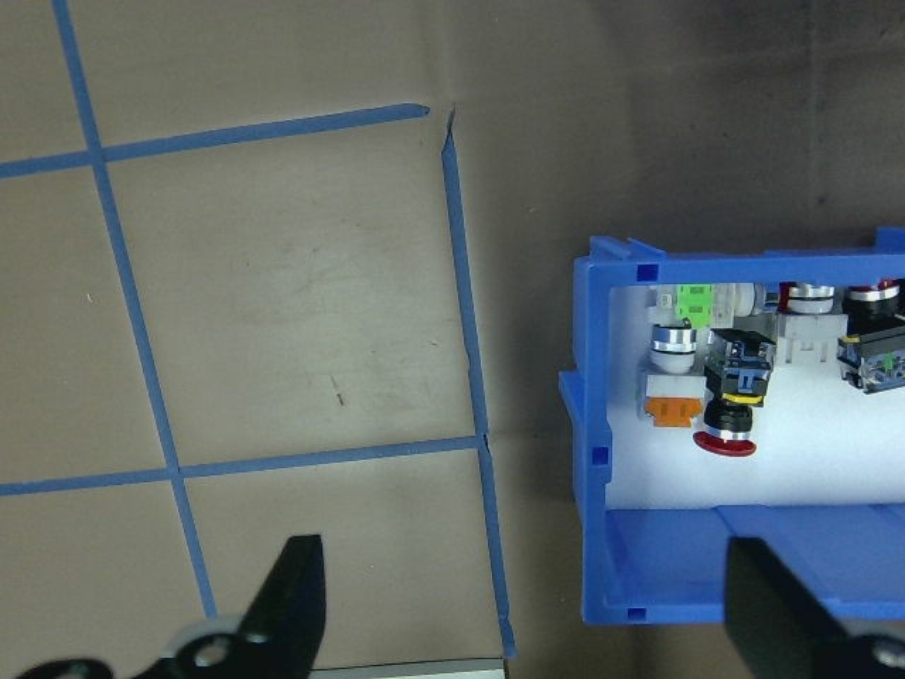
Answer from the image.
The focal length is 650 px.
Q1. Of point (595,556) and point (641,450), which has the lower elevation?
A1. point (641,450)

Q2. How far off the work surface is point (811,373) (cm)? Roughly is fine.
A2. 3

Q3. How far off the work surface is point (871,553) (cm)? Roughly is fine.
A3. 9

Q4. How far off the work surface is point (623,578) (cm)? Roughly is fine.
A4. 11

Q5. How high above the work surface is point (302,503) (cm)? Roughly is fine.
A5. 0

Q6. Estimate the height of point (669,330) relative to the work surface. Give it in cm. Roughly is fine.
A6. 6

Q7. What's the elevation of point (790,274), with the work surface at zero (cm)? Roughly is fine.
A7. 14

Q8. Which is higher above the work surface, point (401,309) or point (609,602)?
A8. point (609,602)

